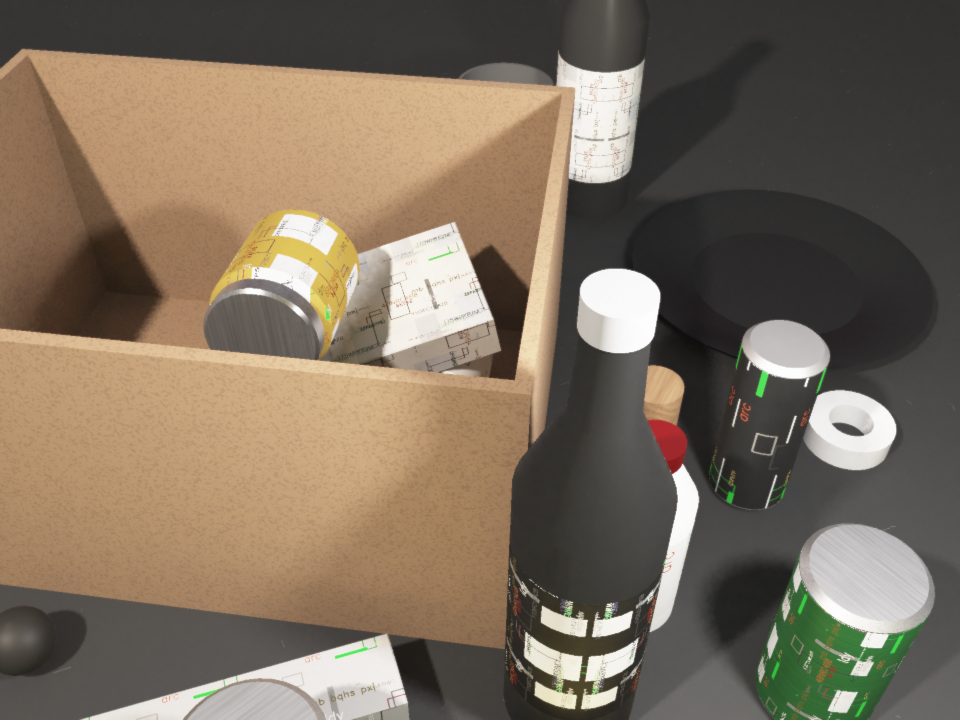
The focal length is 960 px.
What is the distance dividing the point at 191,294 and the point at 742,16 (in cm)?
84.2

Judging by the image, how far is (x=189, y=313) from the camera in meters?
0.816

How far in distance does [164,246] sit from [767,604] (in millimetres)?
539

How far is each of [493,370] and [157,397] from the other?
1.103ft

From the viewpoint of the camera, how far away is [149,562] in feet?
1.900

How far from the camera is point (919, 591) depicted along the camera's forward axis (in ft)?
1.565

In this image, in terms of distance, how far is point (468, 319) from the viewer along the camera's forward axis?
2.091 feet

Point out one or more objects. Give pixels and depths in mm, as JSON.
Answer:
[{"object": "jar", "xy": [284, 288], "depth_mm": 555}]

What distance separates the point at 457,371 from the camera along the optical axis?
671 mm

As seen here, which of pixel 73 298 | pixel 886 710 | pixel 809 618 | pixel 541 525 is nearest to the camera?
pixel 541 525

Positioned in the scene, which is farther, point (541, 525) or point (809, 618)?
point (809, 618)

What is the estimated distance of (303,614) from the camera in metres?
0.594

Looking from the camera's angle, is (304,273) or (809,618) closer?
(809,618)

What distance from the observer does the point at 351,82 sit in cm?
66.9

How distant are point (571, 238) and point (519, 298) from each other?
0.151 m

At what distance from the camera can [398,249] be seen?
68.1 centimetres

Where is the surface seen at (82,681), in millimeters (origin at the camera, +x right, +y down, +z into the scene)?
(-236, 191, 572)

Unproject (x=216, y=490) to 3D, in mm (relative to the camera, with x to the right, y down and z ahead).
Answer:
(-142, 71, 521)
